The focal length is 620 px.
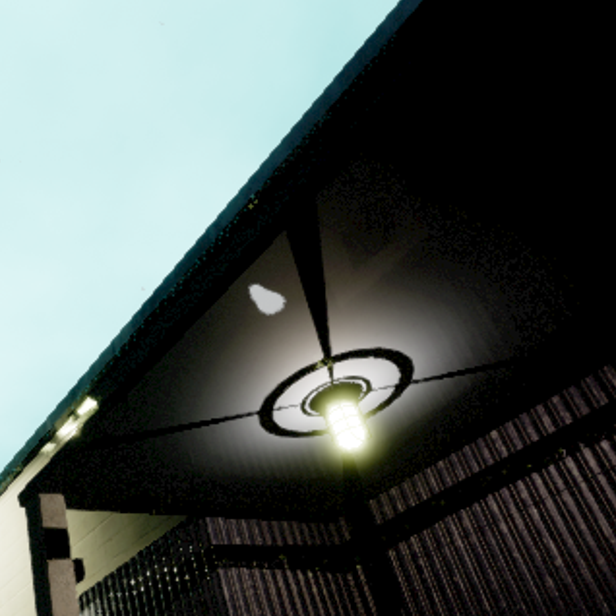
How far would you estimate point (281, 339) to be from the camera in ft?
13.2

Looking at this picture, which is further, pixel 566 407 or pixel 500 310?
pixel 566 407

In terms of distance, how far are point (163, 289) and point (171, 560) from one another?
3150 mm

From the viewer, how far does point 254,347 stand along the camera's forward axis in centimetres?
398

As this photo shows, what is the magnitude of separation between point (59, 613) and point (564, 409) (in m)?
4.82

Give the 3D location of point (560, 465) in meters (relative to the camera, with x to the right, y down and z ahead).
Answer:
(2.30, 1.50, 5.97)

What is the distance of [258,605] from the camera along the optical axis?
579cm

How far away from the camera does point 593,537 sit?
5.60 m

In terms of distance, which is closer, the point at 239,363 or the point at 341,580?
the point at 239,363

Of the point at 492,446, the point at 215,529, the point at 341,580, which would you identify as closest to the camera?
the point at 215,529

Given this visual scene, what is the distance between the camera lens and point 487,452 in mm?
6458

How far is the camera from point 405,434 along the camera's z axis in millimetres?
5892

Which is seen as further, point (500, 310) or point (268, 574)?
point (268, 574)

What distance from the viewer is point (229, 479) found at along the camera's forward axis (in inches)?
216

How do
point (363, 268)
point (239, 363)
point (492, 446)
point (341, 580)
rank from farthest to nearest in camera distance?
1. point (341, 580)
2. point (492, 446)
3. point (239, 363)
4. point (363, 268)

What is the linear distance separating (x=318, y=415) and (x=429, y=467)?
92.6 inches

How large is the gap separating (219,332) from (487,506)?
12.8 feet

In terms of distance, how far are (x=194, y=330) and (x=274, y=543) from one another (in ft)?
12.5

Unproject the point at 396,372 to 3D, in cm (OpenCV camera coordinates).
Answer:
(65, 52, 485)

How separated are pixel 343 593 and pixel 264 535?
1235 millimetres

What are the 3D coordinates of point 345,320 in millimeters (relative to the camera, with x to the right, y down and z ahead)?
(220, 106, 4080)

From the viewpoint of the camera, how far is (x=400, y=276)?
3.90 meters

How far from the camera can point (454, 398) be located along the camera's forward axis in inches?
219
